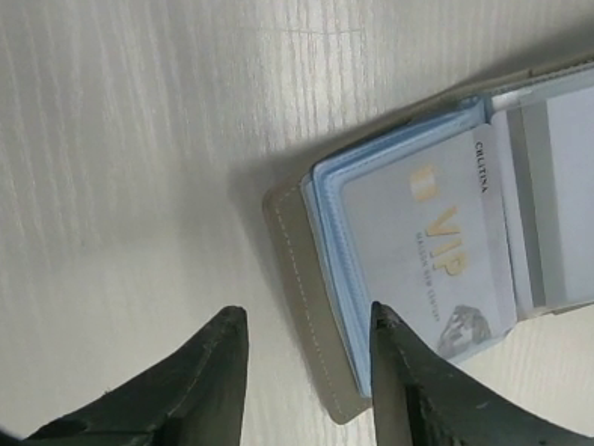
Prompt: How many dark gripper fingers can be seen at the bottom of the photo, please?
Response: Two

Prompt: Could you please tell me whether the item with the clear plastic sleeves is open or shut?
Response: It is open.

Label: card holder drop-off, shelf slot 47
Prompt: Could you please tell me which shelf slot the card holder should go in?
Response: The card holder should go in shelf slot 47.

Prompt: From where the camera stands, is pixel (85, 32) or the pale card near (433, 244) closer?
Response: Pixel (85, 32) is nearer.

Prompt: How far from the camera would you say the grey fold-open card holder near (522, 207) is?
Response: Around 205mm.

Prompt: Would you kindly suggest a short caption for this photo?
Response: Gripper approaching a card holder

